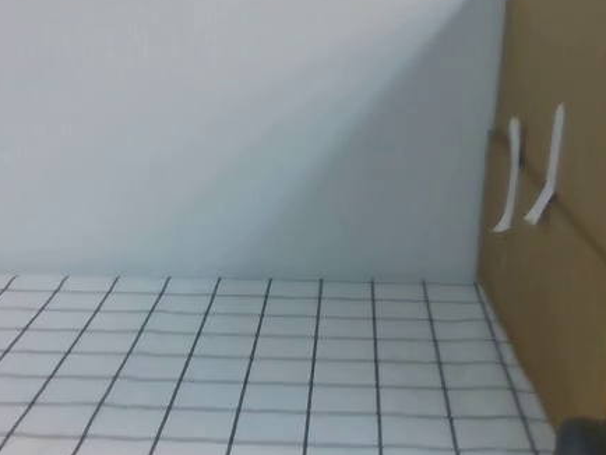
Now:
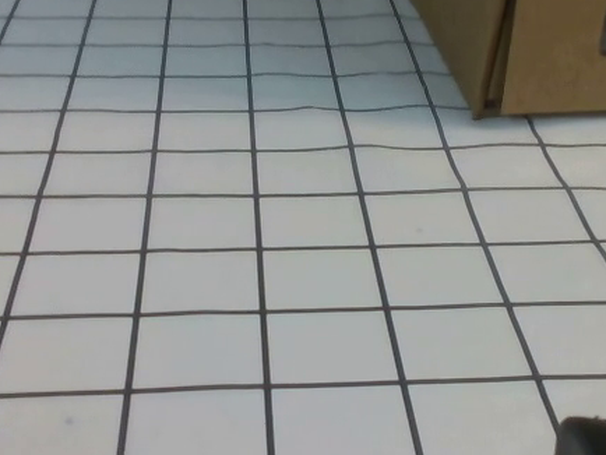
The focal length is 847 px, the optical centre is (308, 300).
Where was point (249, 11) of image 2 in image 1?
[380, 379]
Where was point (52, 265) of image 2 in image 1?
out of view
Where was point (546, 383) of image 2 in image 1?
out of view
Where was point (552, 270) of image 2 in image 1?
out of view
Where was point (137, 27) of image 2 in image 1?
[285, 392]
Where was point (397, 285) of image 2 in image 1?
out of view
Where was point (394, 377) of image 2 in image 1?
out of view
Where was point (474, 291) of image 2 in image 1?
out of view
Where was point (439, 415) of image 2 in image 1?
out of view
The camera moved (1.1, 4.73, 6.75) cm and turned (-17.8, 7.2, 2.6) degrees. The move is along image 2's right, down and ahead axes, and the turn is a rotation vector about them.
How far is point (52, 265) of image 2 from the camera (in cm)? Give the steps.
In image 1: out of view, so can't triangulate
Estimated depth ≈ 34.0 cm
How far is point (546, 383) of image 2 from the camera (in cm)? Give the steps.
In image 1: out of view, so can't triangulate
Estimated depth ≈ 29.8 cm
